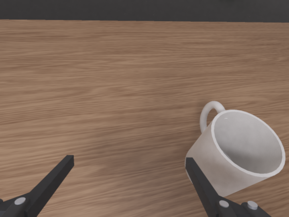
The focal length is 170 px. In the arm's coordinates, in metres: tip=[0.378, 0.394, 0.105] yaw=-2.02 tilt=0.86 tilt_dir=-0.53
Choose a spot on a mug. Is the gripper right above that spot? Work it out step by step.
Mug: at (238, 146)
Going straight down, the gripper lands at: (125, 189)
Gap right in the picture ≈ 0.152 m
Gap up in the picture ≈ 0.052 m
Picture right, in the arm's axes = (cos(yaw), sin(yaw)) = (cos(-2.02), sin(-2.02)) = (-0.434, -0.901)
Picture up, in the arm's axes = (-sin(yaw), cos(yaw)) = (0.901, -0.434)
Move = gap right * picture right + gap up * picture up = 0.152 * (-0.434, -0.901) + 0.052 * (0.901, -0.434) = (-0.019, -0.160) m
Target = tip + move = (0.378, 0.394) + (-0.019, -0.160) = (0.359, 0.234) m
Length of the move = sqrt((-0.019)^2 + (-0.160)^2) = 0.161 m
Lined up (within 0.02 m)? 0.161 >= 0.02, so no
